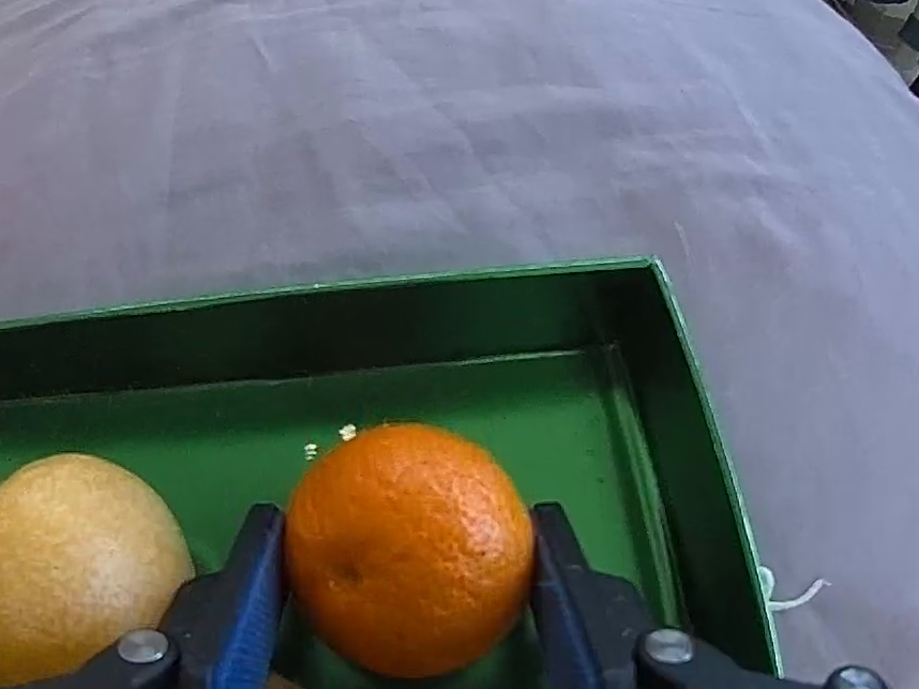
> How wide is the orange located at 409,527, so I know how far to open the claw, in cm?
Around 4.1 centimeters
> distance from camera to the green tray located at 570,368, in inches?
Around 6.1 inches
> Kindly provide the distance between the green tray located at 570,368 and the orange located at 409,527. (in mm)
Around 73 millimeters
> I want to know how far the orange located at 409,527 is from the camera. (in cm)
Around 9.8 centimeters
